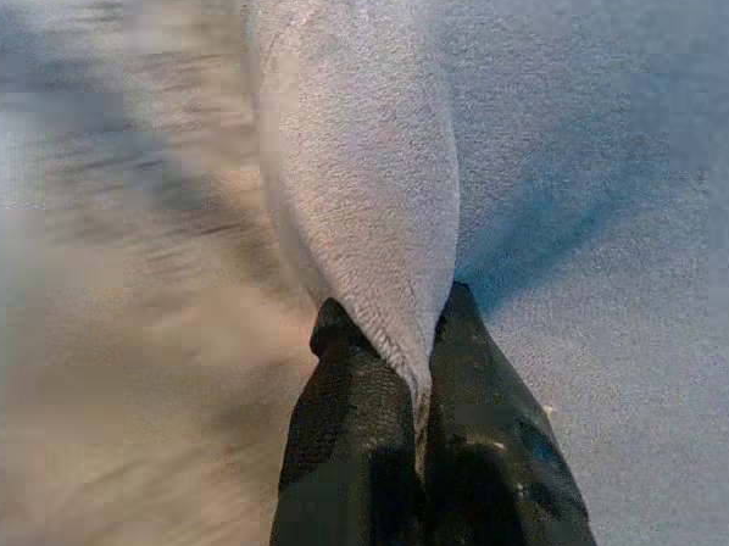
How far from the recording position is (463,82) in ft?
0.27

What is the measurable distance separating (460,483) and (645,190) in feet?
0.22

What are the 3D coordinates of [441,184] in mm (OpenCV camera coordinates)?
(12, -14, 79)

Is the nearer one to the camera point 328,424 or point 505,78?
point 328,424

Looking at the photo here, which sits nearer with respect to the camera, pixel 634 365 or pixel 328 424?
pixel 328 424

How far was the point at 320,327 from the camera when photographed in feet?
0.23

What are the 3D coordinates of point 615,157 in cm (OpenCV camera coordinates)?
(4.6, -2.1, 9.0)

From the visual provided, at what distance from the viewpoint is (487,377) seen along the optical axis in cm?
6.6

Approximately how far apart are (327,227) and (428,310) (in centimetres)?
1.9

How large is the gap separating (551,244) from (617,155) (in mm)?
20

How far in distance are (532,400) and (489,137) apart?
0.04 meters

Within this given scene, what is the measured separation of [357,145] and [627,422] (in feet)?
0.23

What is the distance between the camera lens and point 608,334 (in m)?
0.10

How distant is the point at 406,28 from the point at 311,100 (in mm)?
20

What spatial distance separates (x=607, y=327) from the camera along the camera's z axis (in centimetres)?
9.5

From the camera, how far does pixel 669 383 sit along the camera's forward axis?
92 mm

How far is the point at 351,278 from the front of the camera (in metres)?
0.07

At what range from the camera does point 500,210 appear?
0.291 ft

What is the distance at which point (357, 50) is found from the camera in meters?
0.08

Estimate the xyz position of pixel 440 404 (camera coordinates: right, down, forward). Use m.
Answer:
(0.010, 0.017, 0.063)

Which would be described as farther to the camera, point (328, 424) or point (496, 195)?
point (496, 195)
